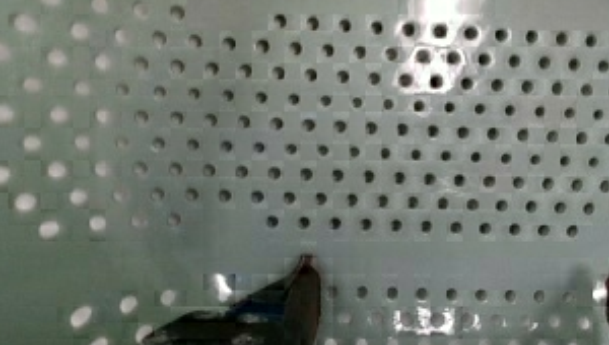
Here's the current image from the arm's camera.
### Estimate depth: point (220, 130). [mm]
175

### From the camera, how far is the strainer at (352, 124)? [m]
0.174

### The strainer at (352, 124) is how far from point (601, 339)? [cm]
9.4

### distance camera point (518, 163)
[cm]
17.3

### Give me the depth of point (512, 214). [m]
0.175

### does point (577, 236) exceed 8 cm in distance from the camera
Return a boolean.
True

